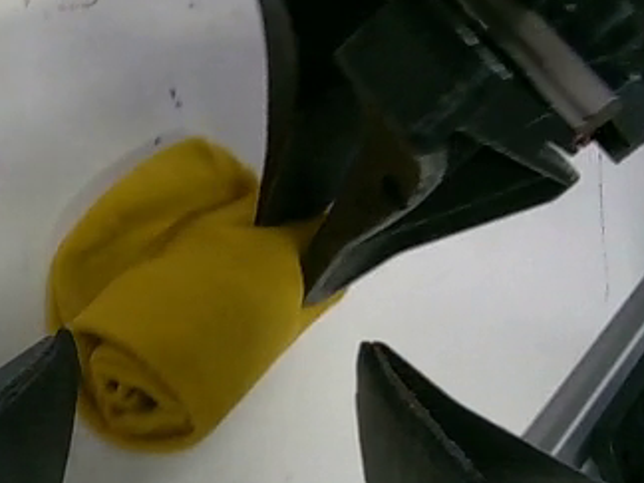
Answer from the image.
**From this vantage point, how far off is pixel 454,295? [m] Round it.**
About 0.31m from the camera.

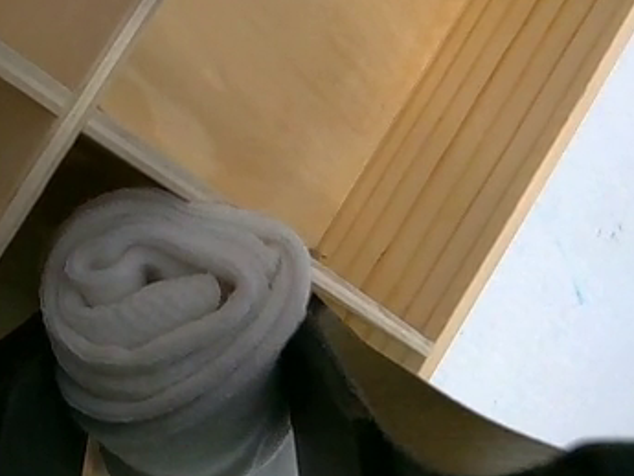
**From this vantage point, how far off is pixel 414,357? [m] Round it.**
About 0.17m from the camera.

